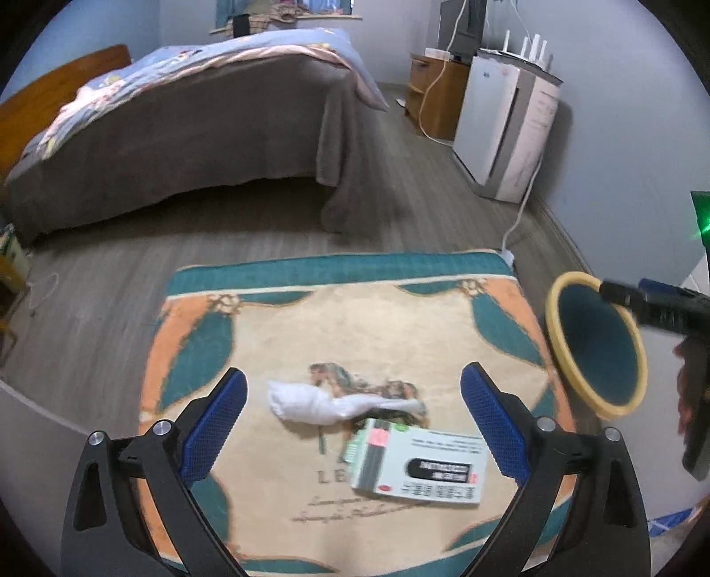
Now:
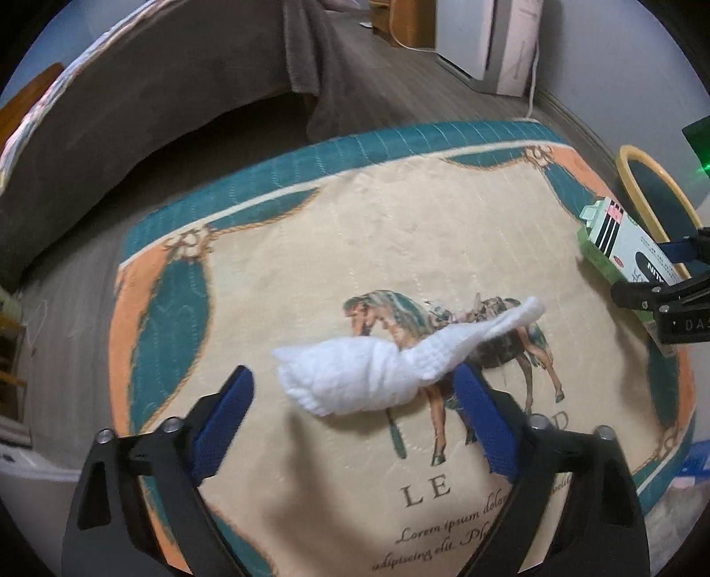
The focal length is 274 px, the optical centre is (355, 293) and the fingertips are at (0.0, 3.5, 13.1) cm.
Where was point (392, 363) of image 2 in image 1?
[325, 403]
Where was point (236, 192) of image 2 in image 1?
[260, 279]
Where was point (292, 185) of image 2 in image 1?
[296, 285]
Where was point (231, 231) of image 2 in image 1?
[253, 304]
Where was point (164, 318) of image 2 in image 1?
[200, 345]
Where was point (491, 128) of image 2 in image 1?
[440, 263]
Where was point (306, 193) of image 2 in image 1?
[304, 293]
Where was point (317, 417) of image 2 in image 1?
[280, 420]
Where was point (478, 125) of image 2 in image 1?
[432, 258]
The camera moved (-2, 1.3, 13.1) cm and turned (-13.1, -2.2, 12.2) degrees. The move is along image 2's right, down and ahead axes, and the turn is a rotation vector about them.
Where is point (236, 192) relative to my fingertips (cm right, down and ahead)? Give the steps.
Match in image 1: (260, 279)
Lens distortion: too large to triangulate
Depth by eye ≈ 19.9 cm
Right of the camera ≈ -9.8 cm
Down from the camera ≈ -8.2 cm
Offset = (right, down, depth) - fingertips = (-9.8, -8.2, 19.9) - (0.0, 3.5, 13.1) = (-9.8, -11.7, 6.8) cm
Between the fingers? no
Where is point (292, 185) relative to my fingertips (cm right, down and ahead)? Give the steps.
Match in image 1: (296, 285)
Lens distortion: too large to triangulate
Depth by eye ≈ 19.8 cm
Right of the camera ≈ -4.9 cm
Down from the camera ≈ -8.4 cm
Offset = (right, down, depth) - fingertips = (-4.9, -8.4, 19.8) - (0.0, 3.5, 13.1) = (-4.9, -11.9, 6.7) cm
Between the fingers? no
